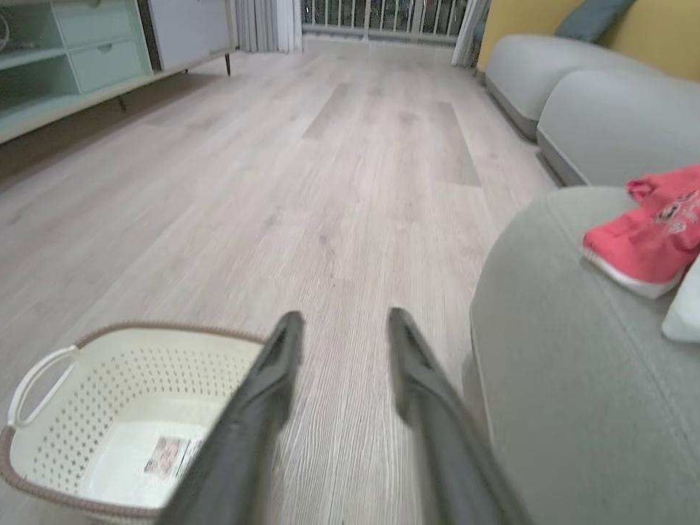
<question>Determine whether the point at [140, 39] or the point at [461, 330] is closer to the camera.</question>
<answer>the point at [461, 330]</answer>
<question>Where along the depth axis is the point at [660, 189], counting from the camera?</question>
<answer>approximately 33.8cm</answer>
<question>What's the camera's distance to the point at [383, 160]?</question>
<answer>approximately 147.0cm</answer>
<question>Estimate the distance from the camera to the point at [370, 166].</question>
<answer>approximately 142.4cm</answer>
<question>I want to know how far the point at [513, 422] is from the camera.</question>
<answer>approximately 39.6cm</answer>
